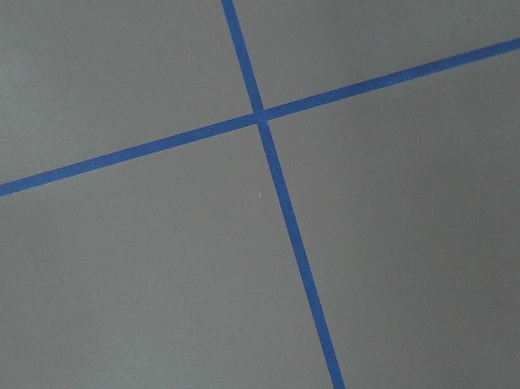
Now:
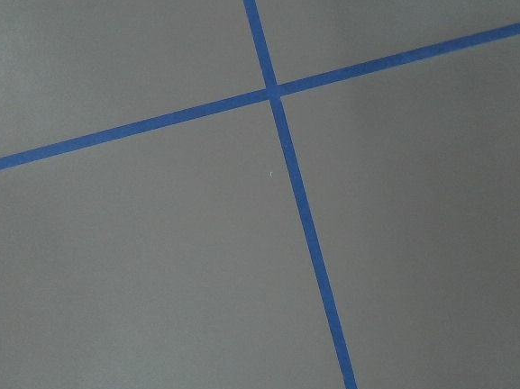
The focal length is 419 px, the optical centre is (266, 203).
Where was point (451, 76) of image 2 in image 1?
[433, 97]
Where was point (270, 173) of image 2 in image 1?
[259, 195]
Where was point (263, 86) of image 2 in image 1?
[250, 111]
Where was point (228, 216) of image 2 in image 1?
[219, 238]
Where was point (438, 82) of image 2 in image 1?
[420, 103]
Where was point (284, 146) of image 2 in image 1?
[272, 168]
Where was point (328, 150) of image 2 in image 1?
[315, 171]
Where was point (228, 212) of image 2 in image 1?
[219, 234]
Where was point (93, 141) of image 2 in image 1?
[86, 168]
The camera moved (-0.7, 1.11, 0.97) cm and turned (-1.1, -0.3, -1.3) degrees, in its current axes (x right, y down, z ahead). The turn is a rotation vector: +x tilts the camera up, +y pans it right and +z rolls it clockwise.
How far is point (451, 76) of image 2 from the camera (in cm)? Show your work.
In image 1: (433, 97)
Lens distortion: small
Without the rotation = (433, 97) rotated by (1.1, 0.3, 1.3) degrees = (439, 92)
Shift in y = 92 − 76 = 16 px
Pixels from centre = 92 − 203 = -111 px
Depth = (focal length × move down − pixels from centre × move ahead) ÷ shift = (419 × 1.11 − (-111) × 0.97) ÷ 16 = (465.09 − (-107.67)) ÷ 16 = 572.76 ÷ 16 = 35.8 cm
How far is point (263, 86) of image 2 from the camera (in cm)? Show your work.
In image 1: (250, 111)
Lens distortion: small
Without the rotation = (250, 111) rotated by (1.1, 0.3, 1.3) degrees = (254, 102)
Shift in y = 102 − 86 = 16 px
Pixels from centre = 102 − 203 = -101 px
Depth = (focal length × move down − pixels from centre × move ahead) ÷ shift = (419 × 1.11 − (-101) × 0.97) ÷ 16 = (465.09 − (-97.97)) ÷ 16 = 563.06 ÷ 16 = 35.2 cm
